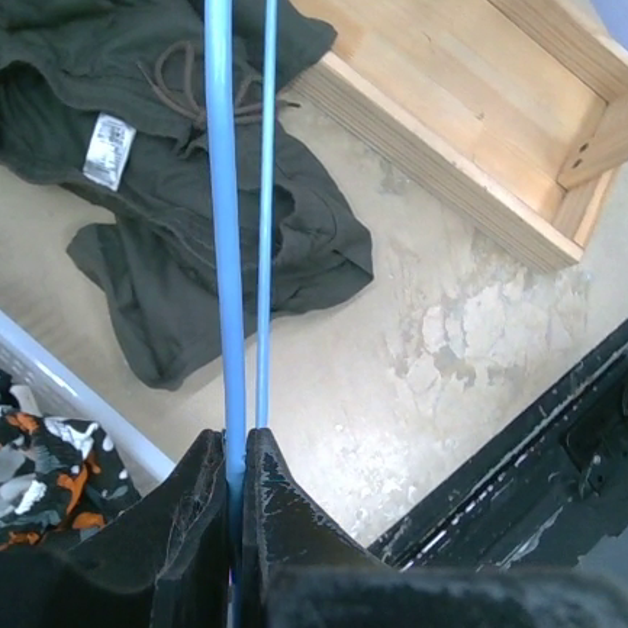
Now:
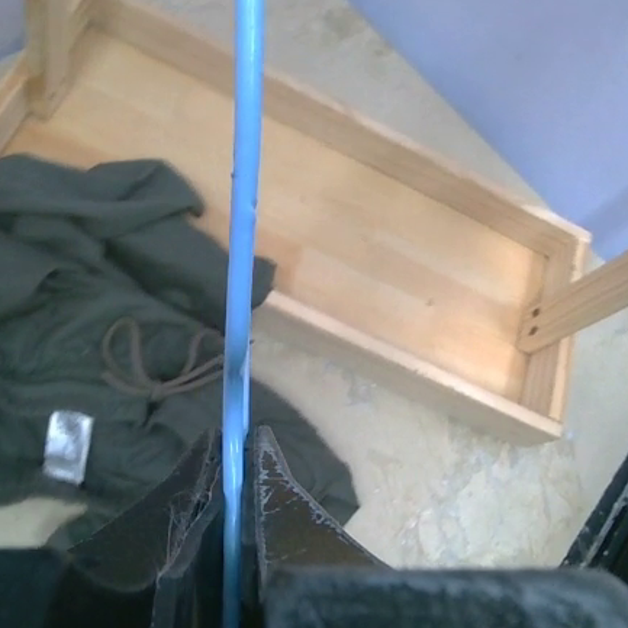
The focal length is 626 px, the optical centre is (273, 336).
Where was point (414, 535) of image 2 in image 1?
[417, 326]
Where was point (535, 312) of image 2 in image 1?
[583, 147]
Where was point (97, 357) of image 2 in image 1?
[149, 76]
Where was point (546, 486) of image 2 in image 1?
[552, 316]
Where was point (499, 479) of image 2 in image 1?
[510, 297]
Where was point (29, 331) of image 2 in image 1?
[87, 35]
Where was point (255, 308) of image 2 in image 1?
[309, 67]
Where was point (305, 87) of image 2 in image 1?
out of view
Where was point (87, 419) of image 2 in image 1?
[130, 131]
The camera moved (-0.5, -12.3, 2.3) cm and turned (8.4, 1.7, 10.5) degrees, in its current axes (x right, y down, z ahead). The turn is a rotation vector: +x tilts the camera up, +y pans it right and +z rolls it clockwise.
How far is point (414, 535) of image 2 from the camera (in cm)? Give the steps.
Same point in image 1: (417, 326)
Lens distortion: small
Without the rotation = (417, 326) rotated by (-8.4, -1.7, -10.5) degrees = (403, 393)
Parallax in y = 393 - 535 = -142 px
Pixels from centre = 393 - 336 = 57 px
Depth = (focal length * move down - pixels from centre * move ahead) / parallax = (626 * (-12.3) - 57 * 2.3) / (-142) = (-7699.8 - 131.1) / (-142) = -7830.9 / (-142) = 55.1 cm
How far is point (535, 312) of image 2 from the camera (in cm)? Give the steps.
Same point in image 1: (583, 147)
Lens distortion: small
Without the rotation = (583, 147) rotated by (-8.4, -1.7, -10.5) degrees = (520, 197)
Parallax in y = 197 - 312 = -115 px
Pixels from centre = 197 - 336 = -139 px
Depth = (focal length * move down - pixels from centre * move ahead) / parallax = (626 * (-12.3) - (-139) * 2.3) / (-115) = (-7699.8 - (-319.7)) / (-115) = -7380.1 / (-115) = 64.2 cm
